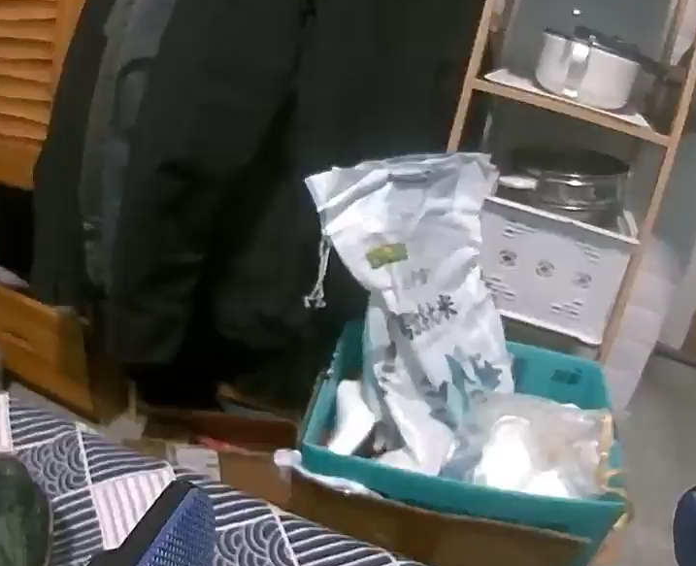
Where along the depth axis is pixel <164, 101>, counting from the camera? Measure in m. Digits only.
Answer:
0.619
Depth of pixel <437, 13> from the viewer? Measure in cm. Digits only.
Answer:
80.2
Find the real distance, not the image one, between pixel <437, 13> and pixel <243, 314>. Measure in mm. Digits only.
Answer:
502
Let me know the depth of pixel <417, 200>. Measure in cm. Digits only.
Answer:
65.8
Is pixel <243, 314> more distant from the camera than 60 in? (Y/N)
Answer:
N
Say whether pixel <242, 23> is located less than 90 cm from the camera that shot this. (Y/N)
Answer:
Y
